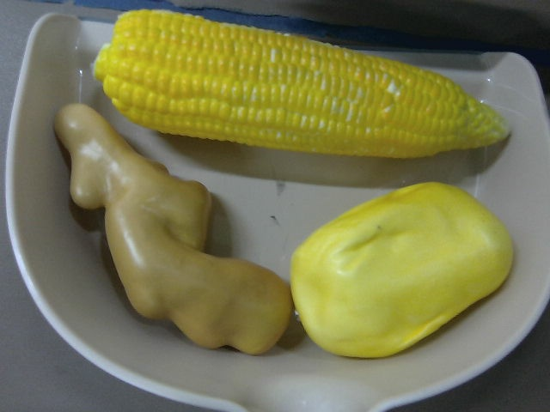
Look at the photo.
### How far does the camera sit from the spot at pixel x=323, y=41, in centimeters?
I'd say 21.8 centimeters.

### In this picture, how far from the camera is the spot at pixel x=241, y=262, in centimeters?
The camera is 16.1 centimeters from the spot at pixel x=241, y=262.

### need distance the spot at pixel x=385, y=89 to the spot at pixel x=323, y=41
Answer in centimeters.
Straight line: 6.7 centimeters.

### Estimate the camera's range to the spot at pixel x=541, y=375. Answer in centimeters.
The depth is 21.3 centimeters.

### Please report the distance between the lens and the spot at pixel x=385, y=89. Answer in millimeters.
It's about 168 millimeters away.

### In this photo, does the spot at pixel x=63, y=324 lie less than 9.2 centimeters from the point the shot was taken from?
no

